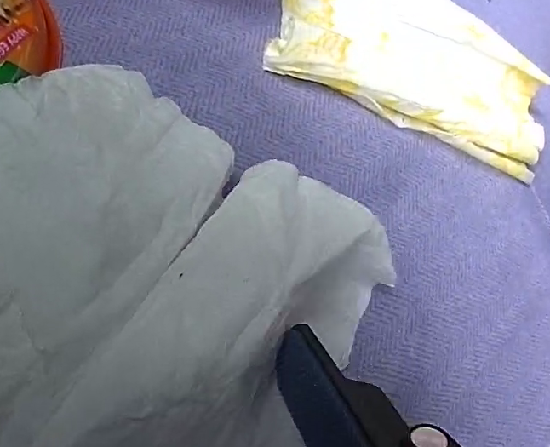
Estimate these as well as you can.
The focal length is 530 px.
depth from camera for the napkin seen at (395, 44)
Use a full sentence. The napkin seen at (395, 44) is at a depth of 20.0 cm.
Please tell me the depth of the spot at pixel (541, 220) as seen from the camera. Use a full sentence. The spot at pixel (541, 220) is at a depth of 20.9 cm.
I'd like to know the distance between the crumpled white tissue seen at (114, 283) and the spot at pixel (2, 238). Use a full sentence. The distance separating the crumpled white tissue seen at (114, 283) and the spot at pixel (2, 238) is roughly 2.7 cm.
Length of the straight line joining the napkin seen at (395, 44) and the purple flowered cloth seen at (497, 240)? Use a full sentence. The purple flowered cloth seen at (497, 240) lies at a distance from the napkin seen at (395, 44) of about 8.5 cm.
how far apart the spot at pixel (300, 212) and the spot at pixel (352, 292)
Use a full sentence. The spot at pixel (300, 212) and the spot at pixel (352, 292) sit about 2.6 cm from each other.
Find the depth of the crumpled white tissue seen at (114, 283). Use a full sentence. The scene depth at the crumpled white tissue seen at (114, 283) is 10.6 cm.
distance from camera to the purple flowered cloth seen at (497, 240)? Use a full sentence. In camera coordinates, the purple flowered cloth seen at (497, 240) has a depth of 19.1 cm.
